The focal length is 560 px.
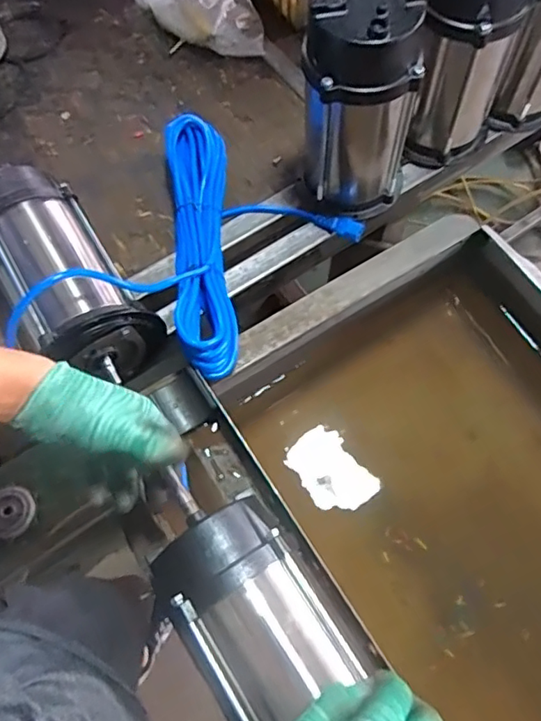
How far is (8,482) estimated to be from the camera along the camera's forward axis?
4.474ft

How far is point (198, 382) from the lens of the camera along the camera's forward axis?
611 millimetres

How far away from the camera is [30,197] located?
0.60m

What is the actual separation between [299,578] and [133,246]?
473mm

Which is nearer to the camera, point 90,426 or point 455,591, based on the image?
point 90,426

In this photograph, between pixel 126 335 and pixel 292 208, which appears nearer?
pixel 126 335

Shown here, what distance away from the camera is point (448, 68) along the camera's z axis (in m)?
0.65

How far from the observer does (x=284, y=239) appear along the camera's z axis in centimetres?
71.9

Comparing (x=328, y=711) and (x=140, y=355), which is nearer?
(x=328, y=711)

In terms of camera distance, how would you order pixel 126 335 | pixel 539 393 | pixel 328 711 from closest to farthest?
pixel 328 711 < pixel 126 335 < pixel 539 393

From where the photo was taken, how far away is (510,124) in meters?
0.77

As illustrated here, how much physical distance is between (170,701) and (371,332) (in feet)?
2.97

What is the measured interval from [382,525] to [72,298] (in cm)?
51.6

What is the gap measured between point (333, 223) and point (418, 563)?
18.67 inches

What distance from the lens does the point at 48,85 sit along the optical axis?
835 millimetres

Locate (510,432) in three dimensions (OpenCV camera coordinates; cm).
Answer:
(35.6, 10.7, 81.1)

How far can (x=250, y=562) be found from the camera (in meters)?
0.46

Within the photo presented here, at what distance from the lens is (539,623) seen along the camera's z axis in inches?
27.92

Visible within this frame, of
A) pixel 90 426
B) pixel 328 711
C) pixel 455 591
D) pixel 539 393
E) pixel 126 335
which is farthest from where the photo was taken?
pixel 539 393

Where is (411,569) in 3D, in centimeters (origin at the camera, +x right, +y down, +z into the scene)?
(19.4, 28.7, 75.4)

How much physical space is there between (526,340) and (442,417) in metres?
0.17

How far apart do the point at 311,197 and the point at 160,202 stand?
0.20 metres

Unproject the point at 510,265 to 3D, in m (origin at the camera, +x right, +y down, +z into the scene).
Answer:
(0.322, -0.127, 0.732)
